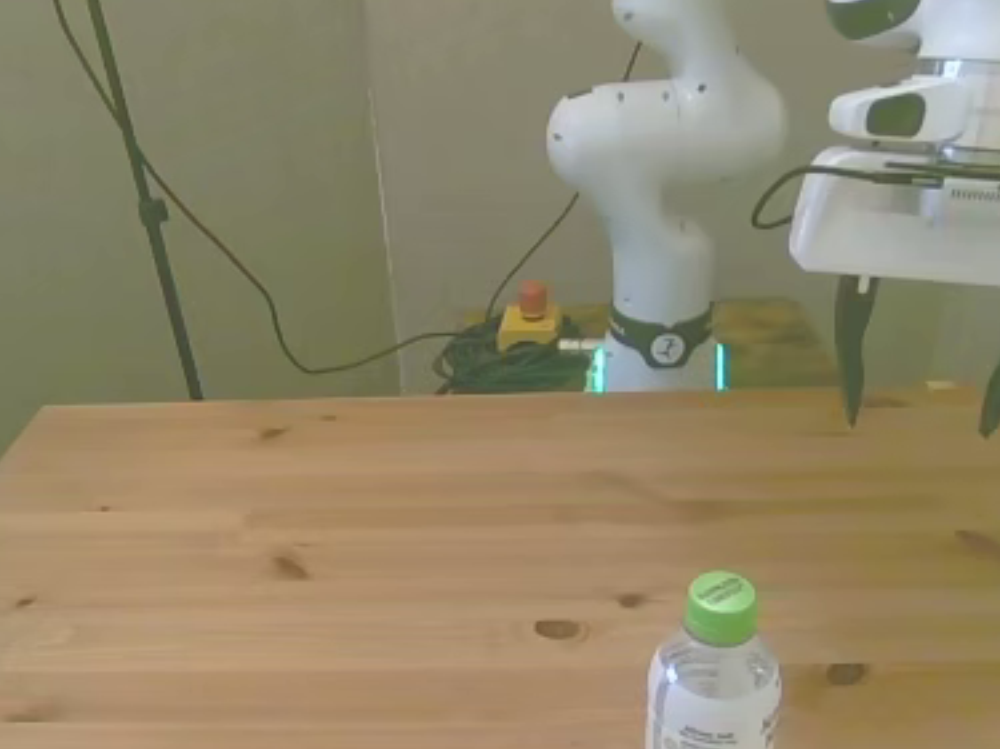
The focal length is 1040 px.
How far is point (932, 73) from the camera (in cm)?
58.7
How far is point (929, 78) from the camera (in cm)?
58.9
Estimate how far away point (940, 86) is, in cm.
57.8
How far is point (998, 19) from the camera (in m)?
0.558
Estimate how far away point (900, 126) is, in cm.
58.8
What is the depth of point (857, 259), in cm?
63.2
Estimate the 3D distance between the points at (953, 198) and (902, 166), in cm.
4.1
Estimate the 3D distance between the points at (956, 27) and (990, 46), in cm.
2.3
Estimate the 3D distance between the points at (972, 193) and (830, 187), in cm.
8.3
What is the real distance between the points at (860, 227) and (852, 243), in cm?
1.0
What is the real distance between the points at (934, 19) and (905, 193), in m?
0.095
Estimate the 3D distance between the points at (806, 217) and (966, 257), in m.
0.099
